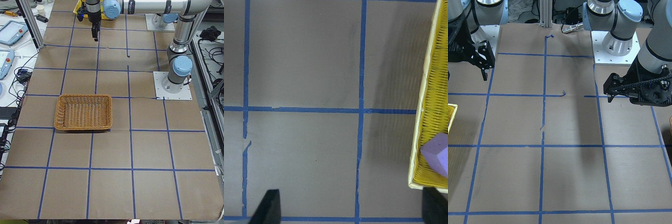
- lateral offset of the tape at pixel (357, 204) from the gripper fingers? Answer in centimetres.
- Right by 4.2cm.
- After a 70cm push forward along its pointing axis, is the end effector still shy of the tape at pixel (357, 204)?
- No.
